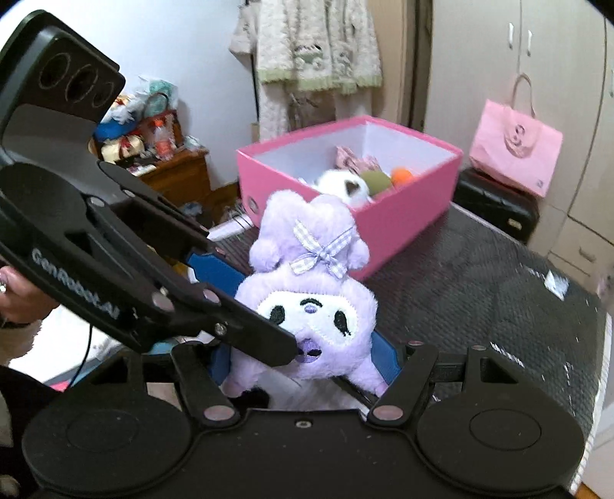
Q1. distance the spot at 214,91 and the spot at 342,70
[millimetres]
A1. I get 747 mm.

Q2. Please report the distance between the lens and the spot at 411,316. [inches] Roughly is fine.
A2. That's 12 in.

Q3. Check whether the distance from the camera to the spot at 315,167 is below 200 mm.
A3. No

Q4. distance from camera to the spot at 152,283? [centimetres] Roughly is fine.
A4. Somewhere near 9 cm.

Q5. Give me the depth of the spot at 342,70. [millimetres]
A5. It's 965 mm away.

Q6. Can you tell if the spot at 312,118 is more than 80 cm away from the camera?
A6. Yes

